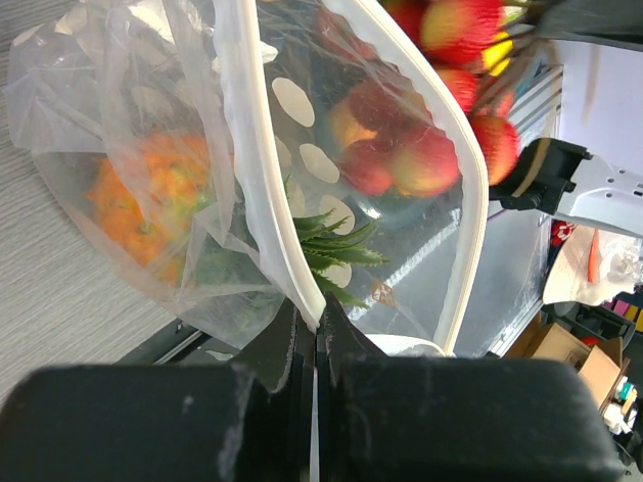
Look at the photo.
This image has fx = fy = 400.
**Question:** Depth to the surface at (558, 290), please. Measure in inches. Digits only.
**Answer:** 37.5

**Question:** Depth to the surface at (519, 105), please. Measure in inches. Digits only.
**Answer:** 25.6

**Question:** Depth to the surface at (351, 329), please. Measure in inches. Digits only.
**Answer:** 4.0

**Question:** Depth to the surface at (585, 158), please. Measure in inches. Digits only.
**Answer:** 18.4

**Question:** Depth to the surface at (228, 353), please. Measure in inches. Digits only.
**Answer:** 16.1

**Question:** Depth to the surface at (32, 263), please. Measure in inches. Digits only.
**Answer:** 10.8

**Question:** does the camera sit more than 20 inches from the surface at (509, 142)
(Y/N)
**Answer:** N.

**Question:** how far is it the surface at (558, 290) to the surface at (519, 105)
Measure in inches. Digits only.
**Answer:** 20.3

